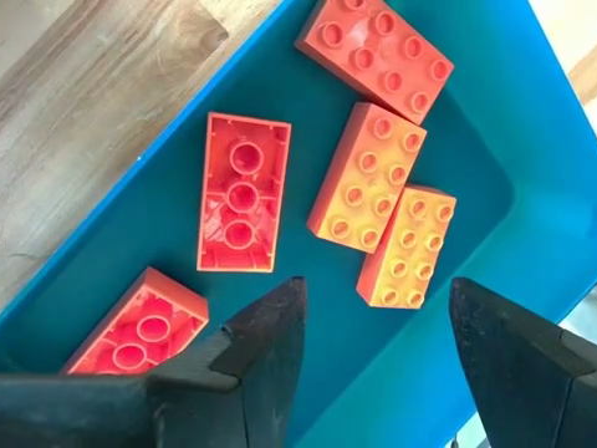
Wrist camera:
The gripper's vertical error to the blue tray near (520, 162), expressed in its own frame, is 1.3cm up.
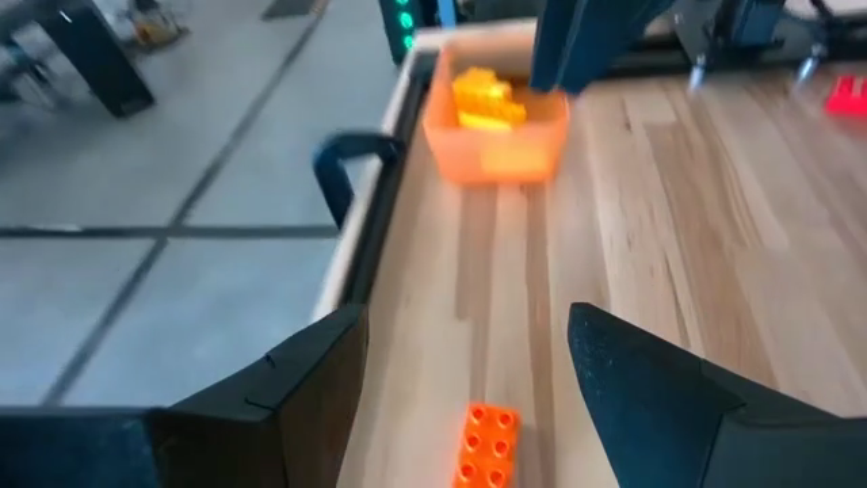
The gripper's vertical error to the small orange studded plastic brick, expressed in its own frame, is 13.6cm down.
